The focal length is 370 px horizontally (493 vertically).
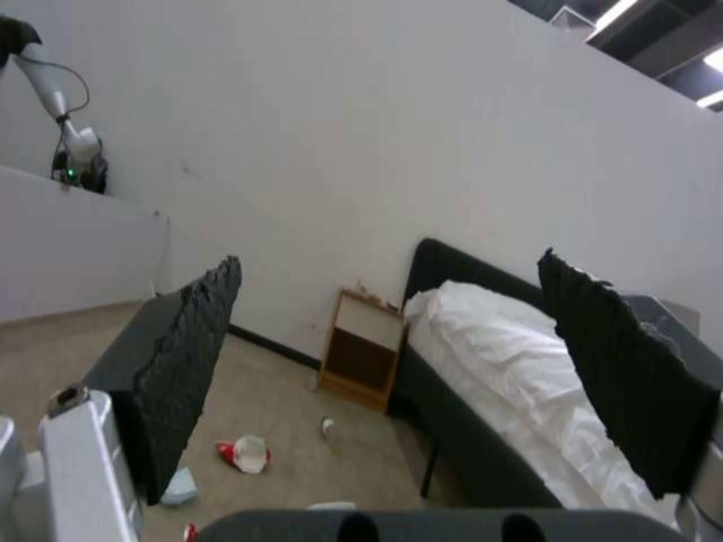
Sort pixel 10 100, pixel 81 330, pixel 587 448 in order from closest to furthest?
pixel 587 448, pixel 81 330, pixel 10 100

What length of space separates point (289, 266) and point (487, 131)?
142.2 centimetres

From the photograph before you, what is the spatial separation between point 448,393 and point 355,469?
1.336ft

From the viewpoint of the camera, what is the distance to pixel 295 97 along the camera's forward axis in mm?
2241

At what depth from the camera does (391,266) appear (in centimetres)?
233.7

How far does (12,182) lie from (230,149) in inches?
46.03

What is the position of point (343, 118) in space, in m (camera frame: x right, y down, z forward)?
(-0.128, -0.717, 2.272)

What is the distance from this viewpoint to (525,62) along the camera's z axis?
7.740ft

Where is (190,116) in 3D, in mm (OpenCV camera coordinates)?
(-1043, -706, 2195)

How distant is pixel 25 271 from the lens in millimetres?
1271

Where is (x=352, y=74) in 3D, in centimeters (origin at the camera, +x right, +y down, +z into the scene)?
(-6.8, -91.8, 226.3)

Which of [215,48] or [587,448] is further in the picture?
[215,48]

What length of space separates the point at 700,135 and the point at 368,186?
2.28 m

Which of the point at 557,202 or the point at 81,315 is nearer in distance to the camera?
the point at 81,315

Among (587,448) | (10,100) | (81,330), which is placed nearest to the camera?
(587,448)

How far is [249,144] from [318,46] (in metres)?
0.62

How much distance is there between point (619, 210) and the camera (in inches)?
97.07

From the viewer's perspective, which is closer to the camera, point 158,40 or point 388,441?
point 388,441

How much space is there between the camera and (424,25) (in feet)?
7.50

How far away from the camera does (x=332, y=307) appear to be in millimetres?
2303

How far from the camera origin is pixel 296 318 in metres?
2.28

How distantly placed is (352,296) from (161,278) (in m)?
1.18

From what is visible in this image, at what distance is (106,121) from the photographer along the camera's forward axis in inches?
84.90
